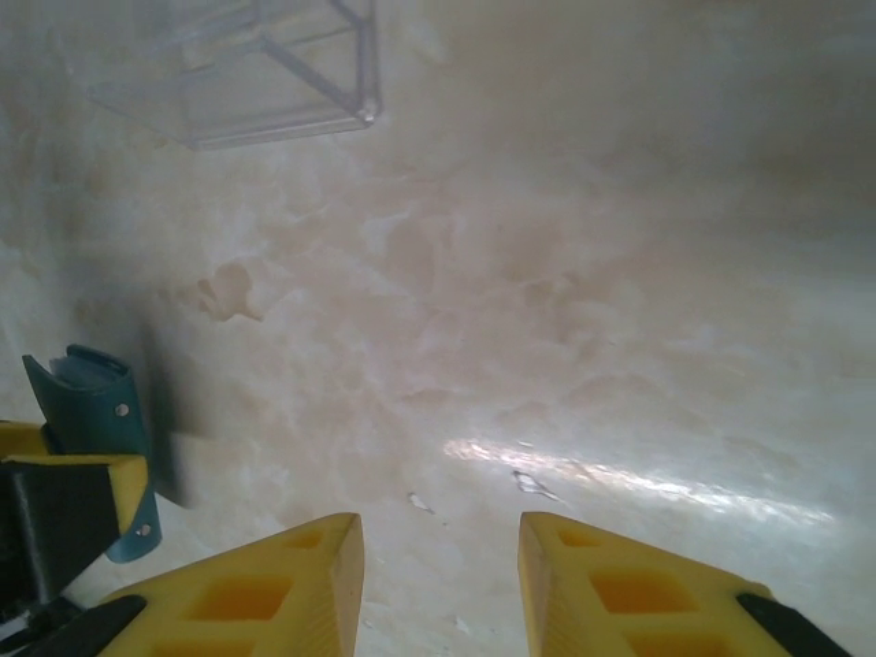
is the card holder at pixel (82,397) left of the jaws
Return a boolean.
true
Robot, how far forward along the gripper's pointing direction is the tray at pixel (247,69) from your fingertips, in cm? A rough figure will do.
around 17 centimeters
What horizontal-and-vertical displacement aligns the gripper with the tray at pixel (247,69), in cm? A rough figure will do.
7 centimeters left, 8 centimeters up
What distance along the pointing axis separates the jaws from the card holder at pixel (82,397), in cm? A rough figure will do.
around 15 centimeters
